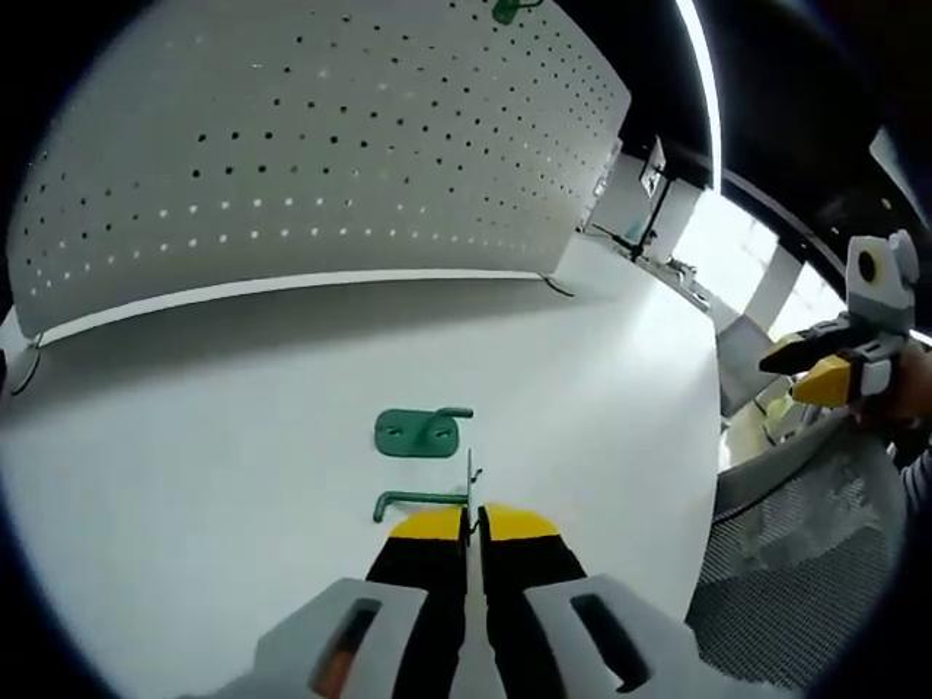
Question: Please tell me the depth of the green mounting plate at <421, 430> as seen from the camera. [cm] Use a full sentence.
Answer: Measured from the camera, the green mounting plate at <421, 430> is 15 cm away.

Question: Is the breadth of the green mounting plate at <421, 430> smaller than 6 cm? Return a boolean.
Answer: True

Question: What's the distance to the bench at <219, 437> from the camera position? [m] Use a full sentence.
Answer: The bench at <219, 437> appears at a camera distance of 0.11 m.

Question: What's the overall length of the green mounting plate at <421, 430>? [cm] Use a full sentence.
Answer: Along its longest axis, the green mounting plate at <421, 430> measures 4 cm.

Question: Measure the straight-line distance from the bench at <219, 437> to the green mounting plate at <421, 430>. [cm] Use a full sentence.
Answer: The 3D distance between the bench at <219, 437> and the green mounting plate at <421, 430> comes to 11 cm.

